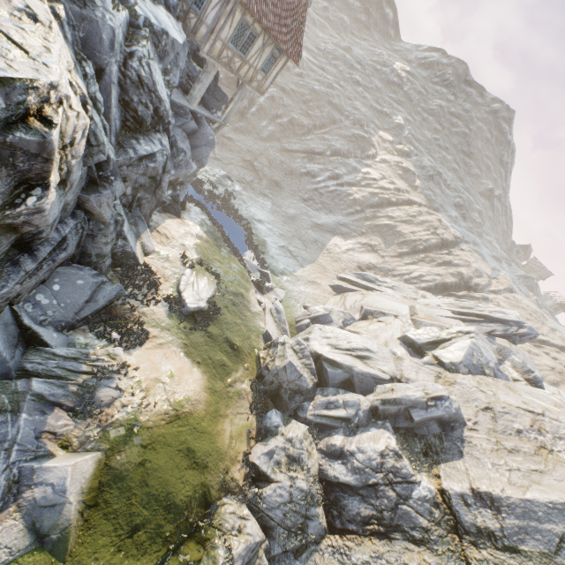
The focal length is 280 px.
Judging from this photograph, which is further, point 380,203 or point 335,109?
point 335,109

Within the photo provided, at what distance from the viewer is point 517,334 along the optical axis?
2239cm

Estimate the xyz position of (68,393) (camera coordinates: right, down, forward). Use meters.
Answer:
(-6.12, 3.17, 8.08)

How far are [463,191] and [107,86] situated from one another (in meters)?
80.6

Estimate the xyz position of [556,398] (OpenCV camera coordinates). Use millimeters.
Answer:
(16010, 6780, 16500)

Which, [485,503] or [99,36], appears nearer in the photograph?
[99,36]

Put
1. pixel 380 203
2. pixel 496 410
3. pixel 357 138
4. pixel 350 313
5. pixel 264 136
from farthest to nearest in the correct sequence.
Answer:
pixel 357 138
pixel 380 203
pixel 264 136
pixel 350 313
pixel 496 410

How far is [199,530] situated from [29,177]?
10.7 m

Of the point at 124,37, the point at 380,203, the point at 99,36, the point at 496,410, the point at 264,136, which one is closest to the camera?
the point at 99,36

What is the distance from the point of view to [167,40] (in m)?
11.9

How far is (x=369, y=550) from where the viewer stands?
34.7 feet

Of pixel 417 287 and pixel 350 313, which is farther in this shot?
pixel 417 287

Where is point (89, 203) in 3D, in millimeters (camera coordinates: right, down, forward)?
(-5793, -2373, 8484)

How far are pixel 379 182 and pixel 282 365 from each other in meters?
42.2

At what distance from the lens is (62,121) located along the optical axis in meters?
4.99

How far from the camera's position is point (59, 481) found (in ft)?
22.1

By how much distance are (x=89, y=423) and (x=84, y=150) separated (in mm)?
7398

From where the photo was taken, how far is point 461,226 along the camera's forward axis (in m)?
57.3

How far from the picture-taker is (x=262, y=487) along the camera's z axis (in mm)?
11453

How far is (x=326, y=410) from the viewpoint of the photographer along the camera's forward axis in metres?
14.8

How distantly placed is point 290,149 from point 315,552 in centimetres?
4176

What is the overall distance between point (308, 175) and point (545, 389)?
3332 centimetres

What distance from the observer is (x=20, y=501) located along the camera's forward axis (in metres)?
6.36
